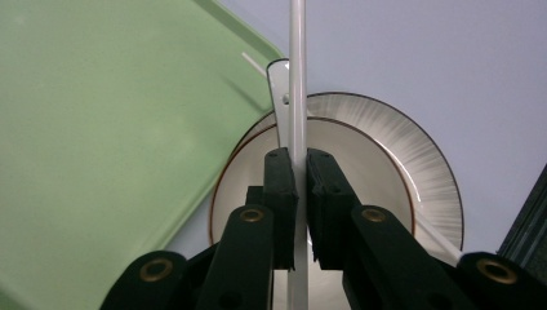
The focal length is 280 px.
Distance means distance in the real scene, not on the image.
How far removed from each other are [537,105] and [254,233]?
33.3cm

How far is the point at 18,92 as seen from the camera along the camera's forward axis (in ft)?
0.694

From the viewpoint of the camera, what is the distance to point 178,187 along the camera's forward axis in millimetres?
213

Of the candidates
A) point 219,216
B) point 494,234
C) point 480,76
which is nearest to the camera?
point 219,216

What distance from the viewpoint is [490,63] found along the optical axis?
10.51 inches

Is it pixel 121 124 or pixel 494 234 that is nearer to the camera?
pixel 121 124

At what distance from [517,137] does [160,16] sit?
13.29 inches

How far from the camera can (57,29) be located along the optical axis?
223mm

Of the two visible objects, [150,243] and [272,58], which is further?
[272,58]

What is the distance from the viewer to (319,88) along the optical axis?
0.242 m

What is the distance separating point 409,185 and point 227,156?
14.8 centimetres

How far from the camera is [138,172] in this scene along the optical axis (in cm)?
21.2

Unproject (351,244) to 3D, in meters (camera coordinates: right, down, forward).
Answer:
(0.020, 0.023, 0.070)

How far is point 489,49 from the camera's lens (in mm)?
269

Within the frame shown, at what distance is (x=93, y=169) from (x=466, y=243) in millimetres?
306

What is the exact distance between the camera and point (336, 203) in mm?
72

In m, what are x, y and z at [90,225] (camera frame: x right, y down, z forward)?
(-0.132, 0.051, 0.202)

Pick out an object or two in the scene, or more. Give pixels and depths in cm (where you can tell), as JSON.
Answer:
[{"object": "brown-rimmed plate", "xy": [426, 175], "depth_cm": 22.0}, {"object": "white spoon", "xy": [278, 97], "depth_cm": 14.9}, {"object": "white chopstick", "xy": [297, 71]}]
